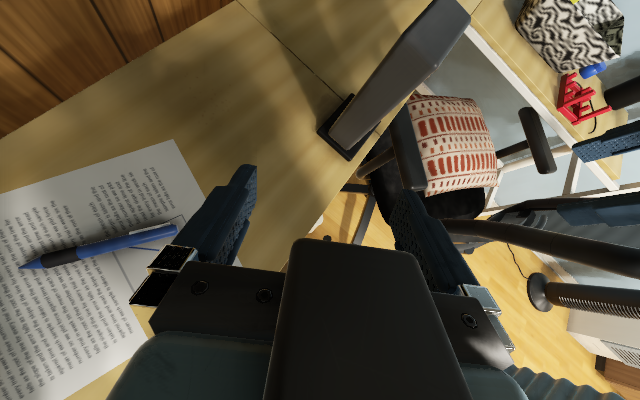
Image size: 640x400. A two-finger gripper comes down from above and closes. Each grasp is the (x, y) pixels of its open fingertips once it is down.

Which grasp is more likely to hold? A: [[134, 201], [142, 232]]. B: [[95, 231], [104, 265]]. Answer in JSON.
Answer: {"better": "B", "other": "finger_hits_object"}

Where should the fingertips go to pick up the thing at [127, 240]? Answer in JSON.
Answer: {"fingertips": [[102, 229], [109, 263]]}

